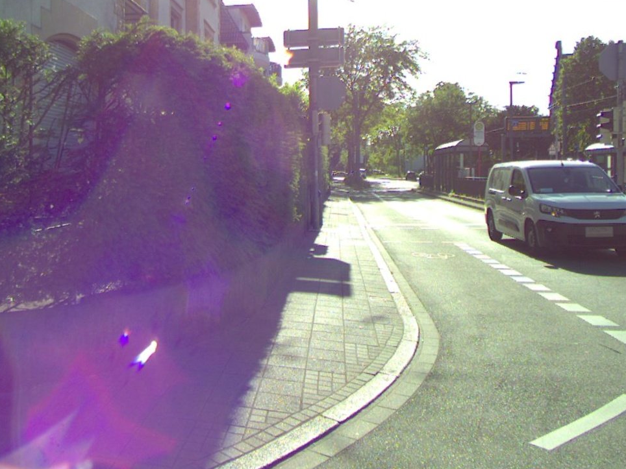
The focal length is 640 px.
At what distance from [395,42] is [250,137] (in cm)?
6556

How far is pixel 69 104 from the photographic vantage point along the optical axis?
4.12 meters

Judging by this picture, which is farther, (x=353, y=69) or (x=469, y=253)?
(x=353, y=69)

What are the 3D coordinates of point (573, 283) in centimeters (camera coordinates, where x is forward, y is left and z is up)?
(969, -346, -61)

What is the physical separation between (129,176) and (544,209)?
998cm

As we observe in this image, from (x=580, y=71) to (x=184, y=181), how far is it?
76.5 m

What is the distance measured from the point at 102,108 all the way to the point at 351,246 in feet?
30.0

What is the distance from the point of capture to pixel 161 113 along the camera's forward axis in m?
4.84

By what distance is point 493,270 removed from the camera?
11.0 metres

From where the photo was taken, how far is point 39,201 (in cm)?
403

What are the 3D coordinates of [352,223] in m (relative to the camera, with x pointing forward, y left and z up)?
(19.49, -1.10, 0.34)

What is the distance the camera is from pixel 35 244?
163 inches

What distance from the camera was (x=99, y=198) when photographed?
4401mm

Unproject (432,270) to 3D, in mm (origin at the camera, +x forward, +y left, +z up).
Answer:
(10950, -1854, -517)

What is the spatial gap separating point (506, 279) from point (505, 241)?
5.43 metres

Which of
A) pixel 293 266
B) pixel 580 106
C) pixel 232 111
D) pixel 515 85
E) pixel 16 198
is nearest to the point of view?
pixel 16 198

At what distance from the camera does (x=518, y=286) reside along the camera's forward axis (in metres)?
9.46

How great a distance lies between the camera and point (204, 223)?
5364mm

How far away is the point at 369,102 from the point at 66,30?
2698 inches

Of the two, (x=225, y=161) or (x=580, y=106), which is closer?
(x=225, y=161)

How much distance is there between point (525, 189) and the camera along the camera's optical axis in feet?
45.5

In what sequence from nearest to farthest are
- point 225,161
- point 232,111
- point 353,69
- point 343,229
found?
point 225,161, point 232,111, point 343,229, point 353,69

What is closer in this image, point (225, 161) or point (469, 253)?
point (225, 161)
